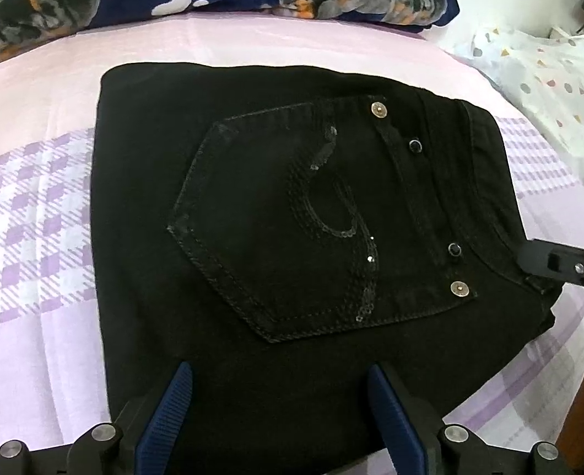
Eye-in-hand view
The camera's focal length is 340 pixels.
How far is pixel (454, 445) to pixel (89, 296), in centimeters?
15.6cm

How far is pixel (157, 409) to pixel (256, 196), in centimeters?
9.6cm

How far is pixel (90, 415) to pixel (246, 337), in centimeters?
7.5cm

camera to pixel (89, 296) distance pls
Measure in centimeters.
13.8cm

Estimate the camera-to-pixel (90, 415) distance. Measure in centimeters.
10.7cm

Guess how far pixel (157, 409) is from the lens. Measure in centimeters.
7.7cm

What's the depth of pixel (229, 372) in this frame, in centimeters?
11.4cm

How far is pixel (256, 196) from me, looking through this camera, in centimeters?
14.7cm

